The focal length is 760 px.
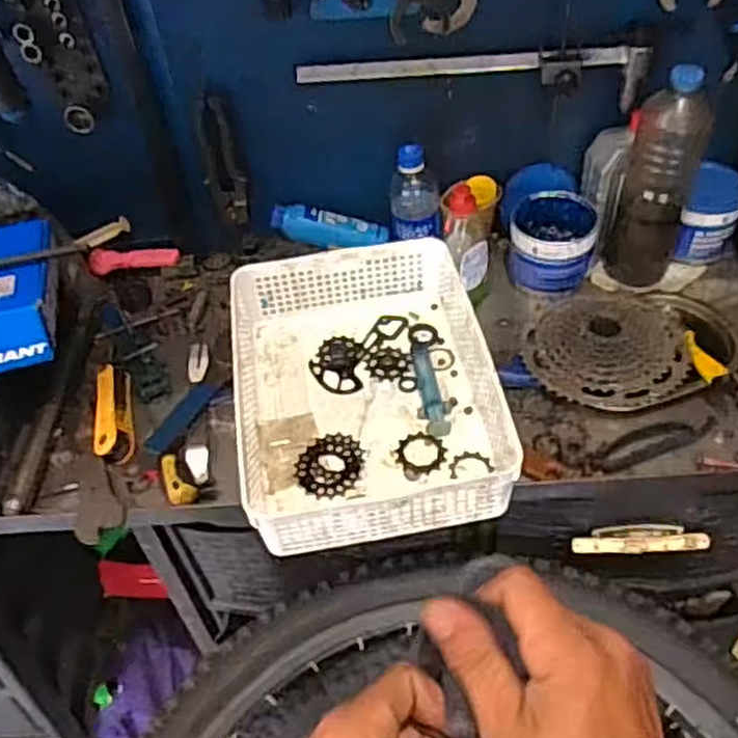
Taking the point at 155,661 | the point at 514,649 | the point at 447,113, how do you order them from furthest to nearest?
the point at 155,661 > the point at 447,113 > the point at 514,649

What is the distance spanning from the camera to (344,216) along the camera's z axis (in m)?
0.973

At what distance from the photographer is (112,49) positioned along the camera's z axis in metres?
0.830

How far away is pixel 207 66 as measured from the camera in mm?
850

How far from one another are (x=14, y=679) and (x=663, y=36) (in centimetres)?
117.7

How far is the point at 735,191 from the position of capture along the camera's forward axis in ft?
3.013

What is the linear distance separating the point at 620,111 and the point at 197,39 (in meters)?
0.493

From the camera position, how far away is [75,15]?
795 millimetres

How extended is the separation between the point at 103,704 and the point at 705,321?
3.592ft

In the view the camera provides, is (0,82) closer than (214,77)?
Yes

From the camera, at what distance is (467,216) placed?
2.837 feet

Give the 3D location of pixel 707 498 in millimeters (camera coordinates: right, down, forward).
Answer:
(348, 133, 790)

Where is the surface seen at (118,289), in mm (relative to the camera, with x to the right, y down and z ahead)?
(-334, -107, 1013)

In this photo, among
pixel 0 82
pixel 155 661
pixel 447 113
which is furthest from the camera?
pixel 155 661

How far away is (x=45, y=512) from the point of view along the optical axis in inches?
31.02

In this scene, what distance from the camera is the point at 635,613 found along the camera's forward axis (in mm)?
760

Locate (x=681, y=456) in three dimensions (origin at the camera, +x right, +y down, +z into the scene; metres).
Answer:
(0.307, 0.085, 0.755)

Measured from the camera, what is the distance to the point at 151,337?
933 millimetres

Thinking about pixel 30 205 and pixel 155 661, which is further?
pixel 155 661

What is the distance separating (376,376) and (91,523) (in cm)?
32.2

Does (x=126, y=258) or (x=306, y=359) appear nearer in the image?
(x=306, y=359)

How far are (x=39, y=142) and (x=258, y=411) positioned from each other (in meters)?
0.412

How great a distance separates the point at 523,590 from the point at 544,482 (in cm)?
41.0
